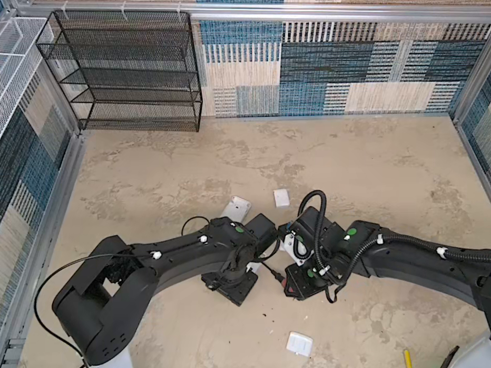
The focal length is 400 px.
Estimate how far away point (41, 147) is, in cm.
108.2
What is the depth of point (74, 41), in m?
1.04
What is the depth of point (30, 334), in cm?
84.9
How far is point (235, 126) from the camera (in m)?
1.23
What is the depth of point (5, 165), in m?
0.92
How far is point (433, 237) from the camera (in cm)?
98.0
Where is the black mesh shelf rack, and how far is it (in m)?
(119, 71), 1.125 m
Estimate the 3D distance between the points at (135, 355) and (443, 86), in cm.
109.1
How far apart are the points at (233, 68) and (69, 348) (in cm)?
82.8
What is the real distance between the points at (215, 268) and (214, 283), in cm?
18.8
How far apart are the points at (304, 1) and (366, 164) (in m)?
0.47
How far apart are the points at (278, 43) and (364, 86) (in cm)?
30.9
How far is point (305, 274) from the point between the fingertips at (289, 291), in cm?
11.4
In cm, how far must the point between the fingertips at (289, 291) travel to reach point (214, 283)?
16.5
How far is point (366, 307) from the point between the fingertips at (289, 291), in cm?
17.7
